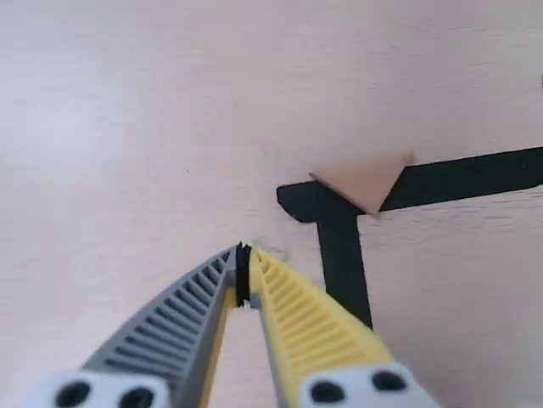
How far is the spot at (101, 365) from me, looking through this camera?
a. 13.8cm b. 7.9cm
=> b
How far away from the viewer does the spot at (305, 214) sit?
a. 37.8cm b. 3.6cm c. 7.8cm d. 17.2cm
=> d
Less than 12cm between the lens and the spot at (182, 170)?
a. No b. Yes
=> a
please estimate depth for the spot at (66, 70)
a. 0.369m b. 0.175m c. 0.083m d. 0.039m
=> b
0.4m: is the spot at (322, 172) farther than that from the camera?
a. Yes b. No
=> b
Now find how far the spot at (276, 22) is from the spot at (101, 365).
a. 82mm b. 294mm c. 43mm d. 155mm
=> d
